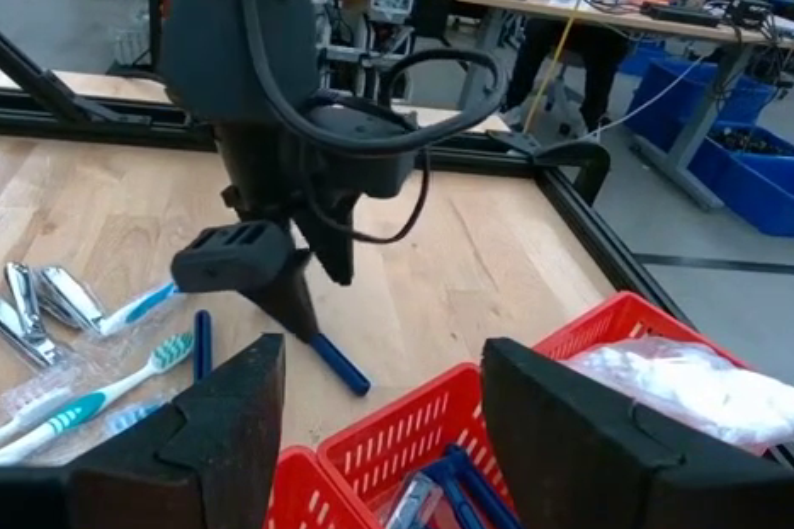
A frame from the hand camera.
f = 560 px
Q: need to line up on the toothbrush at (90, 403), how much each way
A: 0.143 m left, then 0.127 m down.
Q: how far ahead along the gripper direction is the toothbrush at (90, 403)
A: 0.166 m.
